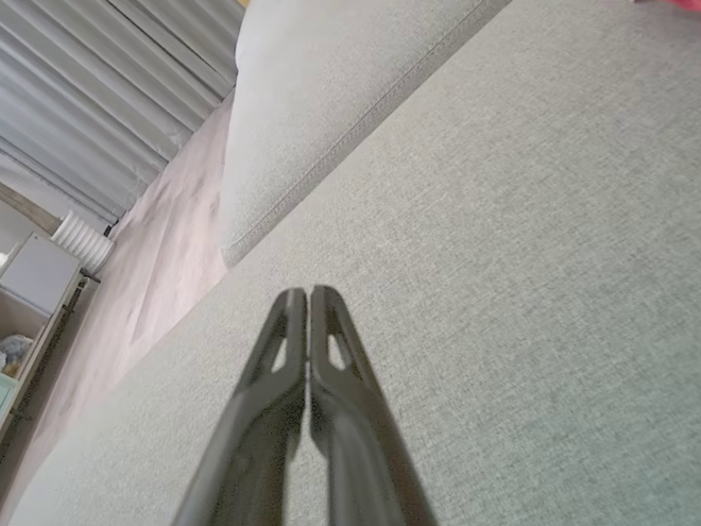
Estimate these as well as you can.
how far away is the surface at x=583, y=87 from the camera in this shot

approximately 260 mm

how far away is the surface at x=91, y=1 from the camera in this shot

approximately 3193 mm

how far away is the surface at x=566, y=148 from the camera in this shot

approximately 243 mm

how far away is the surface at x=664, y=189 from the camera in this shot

approximately 197 mm

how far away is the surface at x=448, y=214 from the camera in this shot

approximately 274 mm

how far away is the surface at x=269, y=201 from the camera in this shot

approximately 642 mm

